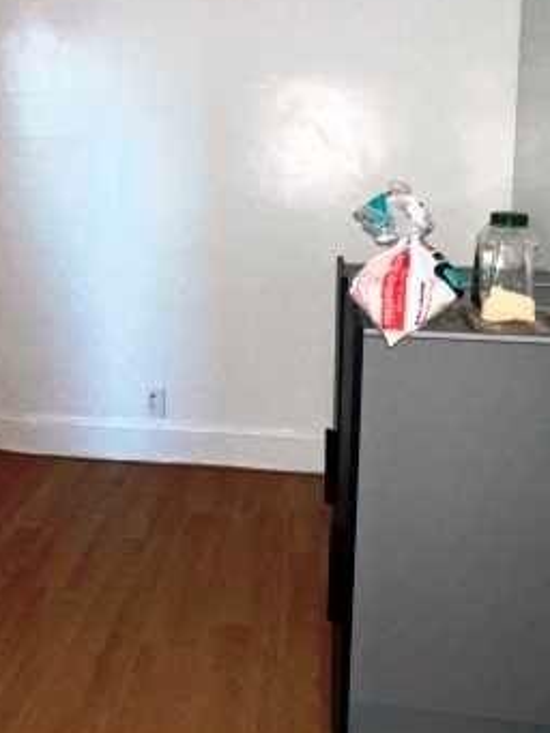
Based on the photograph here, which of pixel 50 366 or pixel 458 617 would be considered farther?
pixel 50 366

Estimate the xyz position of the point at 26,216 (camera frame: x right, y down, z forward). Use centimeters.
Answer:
(-99, -60, 233)

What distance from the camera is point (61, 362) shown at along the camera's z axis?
2.53m

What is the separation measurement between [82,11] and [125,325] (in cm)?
120

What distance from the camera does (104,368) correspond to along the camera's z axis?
253 cm

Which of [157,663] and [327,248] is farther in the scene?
[327,248]

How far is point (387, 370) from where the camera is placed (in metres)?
1.36

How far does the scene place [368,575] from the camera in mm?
1487

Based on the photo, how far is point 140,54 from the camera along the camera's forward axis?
6.92 ft

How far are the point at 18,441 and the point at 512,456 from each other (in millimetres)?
1969

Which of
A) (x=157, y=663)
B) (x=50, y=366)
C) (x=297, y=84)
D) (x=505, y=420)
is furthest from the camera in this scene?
(x=50, y=366)

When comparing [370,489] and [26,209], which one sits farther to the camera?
[26,209]

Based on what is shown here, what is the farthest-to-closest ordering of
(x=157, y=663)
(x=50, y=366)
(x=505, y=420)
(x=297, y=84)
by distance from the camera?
1. (x=50, y=366)
2. (x=297, y=84)
3. (x=157, y=663)
4. (x=505, y=420)

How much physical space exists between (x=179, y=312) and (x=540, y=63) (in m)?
1.47

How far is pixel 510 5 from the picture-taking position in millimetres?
2057

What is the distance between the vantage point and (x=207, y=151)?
7.30ft

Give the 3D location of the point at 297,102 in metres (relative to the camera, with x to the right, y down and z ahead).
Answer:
(0.07, -0.96, 2.16)

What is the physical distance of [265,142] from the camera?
221 cm

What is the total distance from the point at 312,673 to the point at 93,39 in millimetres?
2082

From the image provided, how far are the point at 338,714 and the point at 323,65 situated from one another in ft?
6.07

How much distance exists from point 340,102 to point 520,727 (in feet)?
5.85

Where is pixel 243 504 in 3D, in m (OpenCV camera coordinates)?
(-0.14, 0.45, 2.41)

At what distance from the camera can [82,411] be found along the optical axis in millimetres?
2600
